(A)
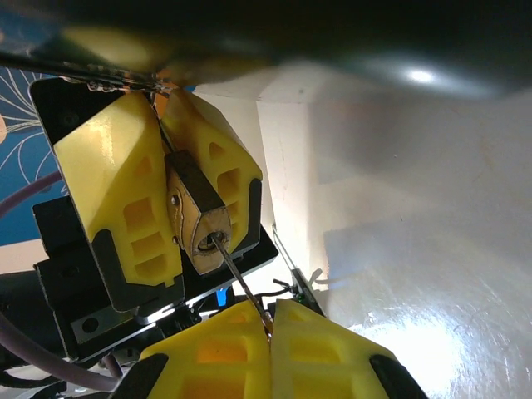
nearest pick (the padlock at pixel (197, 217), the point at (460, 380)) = padlock at pixel (197, 217)
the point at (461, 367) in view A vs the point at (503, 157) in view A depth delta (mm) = 46
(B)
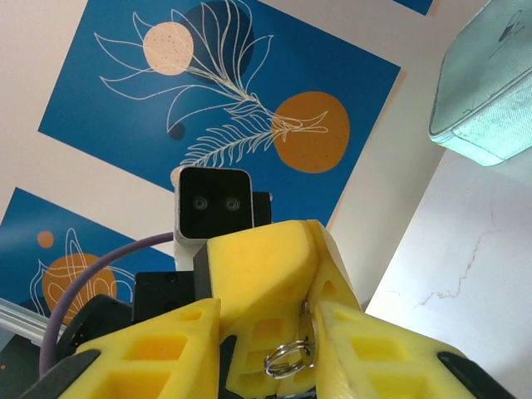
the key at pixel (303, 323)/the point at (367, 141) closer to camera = key at pixel (303, 323)
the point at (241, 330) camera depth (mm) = 93
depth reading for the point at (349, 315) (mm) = 80
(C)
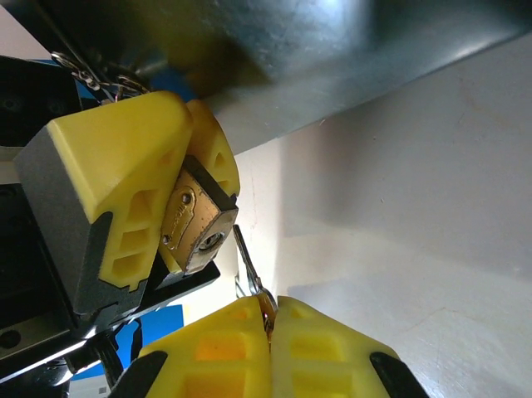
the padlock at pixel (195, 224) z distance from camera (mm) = 100
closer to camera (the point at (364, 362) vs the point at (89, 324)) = point at (364, 362)
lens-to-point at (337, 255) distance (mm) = 247
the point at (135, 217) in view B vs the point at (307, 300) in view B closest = point at (307, 300) in view B
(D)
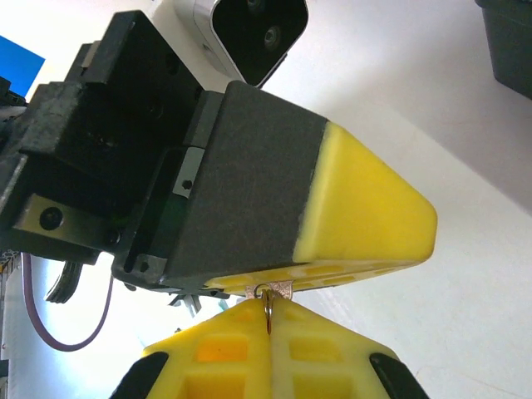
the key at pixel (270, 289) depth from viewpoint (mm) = 94
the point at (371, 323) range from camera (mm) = 216
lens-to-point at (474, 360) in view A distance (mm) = 147
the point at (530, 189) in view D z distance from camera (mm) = 181
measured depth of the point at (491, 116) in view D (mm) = 203
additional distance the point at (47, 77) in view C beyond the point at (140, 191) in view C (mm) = 61
